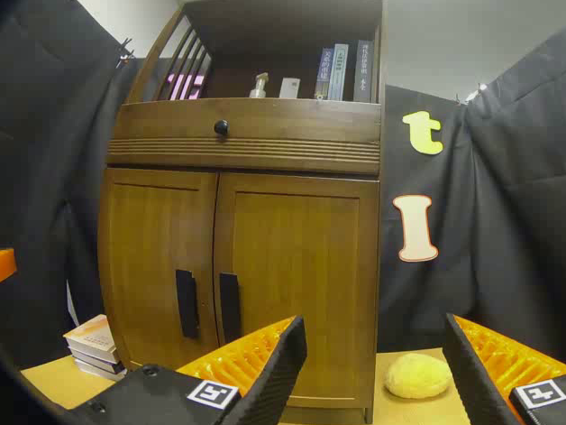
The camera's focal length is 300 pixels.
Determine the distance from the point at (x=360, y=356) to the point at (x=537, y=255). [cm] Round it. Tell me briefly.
A string stretched from the point at (x=360, y=356) to the point at (x=537, y=255) would measure 74 centimeters.

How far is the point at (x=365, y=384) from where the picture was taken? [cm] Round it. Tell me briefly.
The range from the camera to the point at (x=365, y=384) is 44 centimeters.

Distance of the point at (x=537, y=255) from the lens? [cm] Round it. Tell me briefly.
The distance from the camera to the point at (x=537, y=255) is 67 centimeters.

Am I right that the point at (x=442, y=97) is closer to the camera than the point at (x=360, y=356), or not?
No

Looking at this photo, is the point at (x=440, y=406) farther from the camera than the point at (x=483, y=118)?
No

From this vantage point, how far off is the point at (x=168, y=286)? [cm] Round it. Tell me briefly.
From the viewpoint of this photo, the point at (x=168, y=286) is 50 centimeters away.

